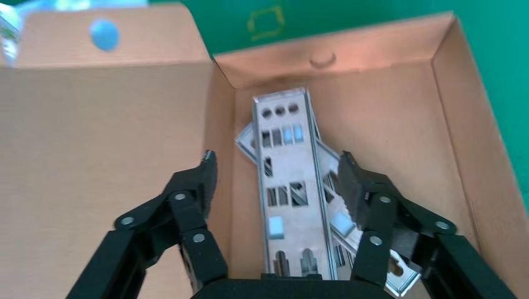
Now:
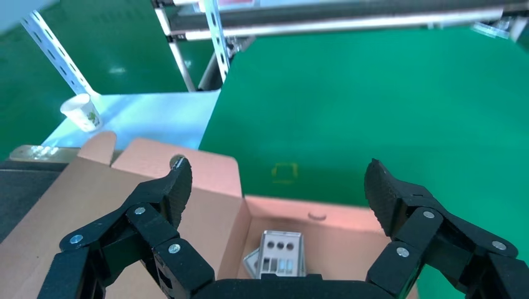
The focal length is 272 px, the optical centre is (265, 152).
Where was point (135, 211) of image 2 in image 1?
on the gripper
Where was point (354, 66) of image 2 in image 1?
out of view
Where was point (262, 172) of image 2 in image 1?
[234, 29]
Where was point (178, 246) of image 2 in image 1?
on the gripper
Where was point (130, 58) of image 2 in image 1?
out of view
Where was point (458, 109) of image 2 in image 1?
out of view
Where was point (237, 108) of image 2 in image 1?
out of view
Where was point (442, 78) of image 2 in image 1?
out of view
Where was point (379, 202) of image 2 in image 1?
on the gripper
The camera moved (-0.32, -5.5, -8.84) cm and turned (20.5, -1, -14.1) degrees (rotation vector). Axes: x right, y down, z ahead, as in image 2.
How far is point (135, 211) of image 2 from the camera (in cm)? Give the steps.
Match in image 1: it moves with the camera, so can't triangulate
Depth by eye ≈ 10.5 cm
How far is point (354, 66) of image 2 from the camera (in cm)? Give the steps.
Match in image 1: out of view, so can't triangulate
Depth by eye ≈ 54.7 cm
